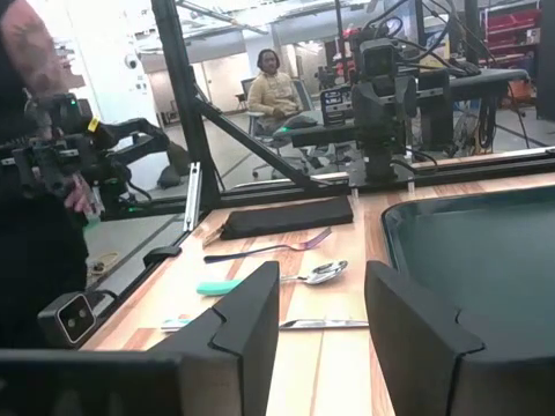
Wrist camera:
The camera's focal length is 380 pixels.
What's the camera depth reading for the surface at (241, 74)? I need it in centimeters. 417.6 centimetres
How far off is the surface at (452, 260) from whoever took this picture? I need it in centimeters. 45.2 centimetres
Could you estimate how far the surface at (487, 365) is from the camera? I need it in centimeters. 5.2 centimetres
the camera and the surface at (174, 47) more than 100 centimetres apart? No
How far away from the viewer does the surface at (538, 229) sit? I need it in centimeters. 48.2 centimetres
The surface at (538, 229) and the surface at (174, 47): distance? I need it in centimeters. 67.7 centimetres
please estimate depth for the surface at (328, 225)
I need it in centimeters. 63.3 centimetres
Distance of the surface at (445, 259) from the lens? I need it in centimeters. 45.8 centimetres
